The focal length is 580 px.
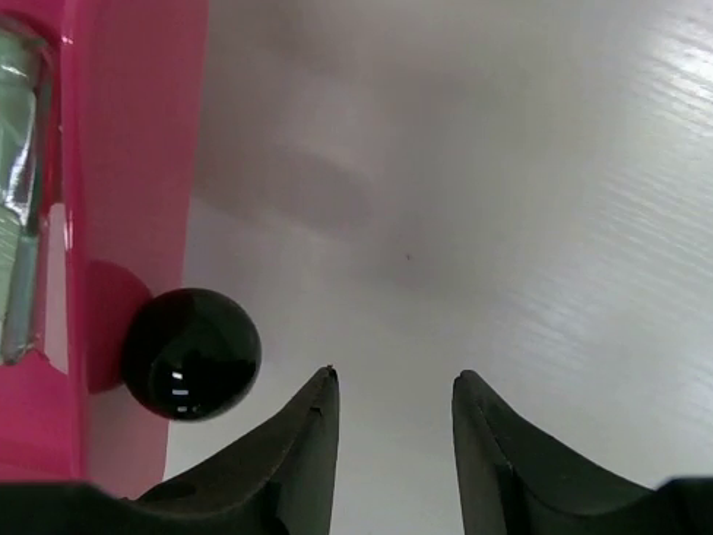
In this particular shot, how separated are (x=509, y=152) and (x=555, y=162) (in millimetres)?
17

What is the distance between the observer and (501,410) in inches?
4.33

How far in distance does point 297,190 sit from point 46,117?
0.396 feet

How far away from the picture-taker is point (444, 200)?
21.8cm

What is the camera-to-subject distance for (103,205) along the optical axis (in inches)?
4.30

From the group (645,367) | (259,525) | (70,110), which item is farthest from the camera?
(645,367)

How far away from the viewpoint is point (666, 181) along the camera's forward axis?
7.34 inches

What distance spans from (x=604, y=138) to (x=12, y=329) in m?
0.183

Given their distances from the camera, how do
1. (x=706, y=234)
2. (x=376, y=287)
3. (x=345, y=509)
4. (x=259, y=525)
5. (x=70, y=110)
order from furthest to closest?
1. (x=345, y=509)
2. (x=376, y=287)
3. (x=706, y=234)
4. (x=70, y=110)
5. (x=259, y=525)

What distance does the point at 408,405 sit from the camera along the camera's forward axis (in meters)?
0.261

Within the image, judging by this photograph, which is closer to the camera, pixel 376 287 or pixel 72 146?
pixel 72 146

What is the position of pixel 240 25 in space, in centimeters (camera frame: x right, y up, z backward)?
(-4.3, 9.0, -22.4)

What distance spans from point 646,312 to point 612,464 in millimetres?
73

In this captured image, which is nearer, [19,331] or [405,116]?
[19,331]

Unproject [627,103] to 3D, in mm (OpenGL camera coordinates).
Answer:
(89, 54, -183)

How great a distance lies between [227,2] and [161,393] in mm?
158

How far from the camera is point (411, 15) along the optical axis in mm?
199

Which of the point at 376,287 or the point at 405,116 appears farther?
the point at 376,287

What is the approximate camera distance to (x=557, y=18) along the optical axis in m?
0.182

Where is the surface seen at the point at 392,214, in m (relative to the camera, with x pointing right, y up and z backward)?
(0.014, 0.021, -0.229)

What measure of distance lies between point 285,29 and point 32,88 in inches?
4.41

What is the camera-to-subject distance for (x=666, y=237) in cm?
19.3

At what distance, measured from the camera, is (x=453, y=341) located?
0.239 m
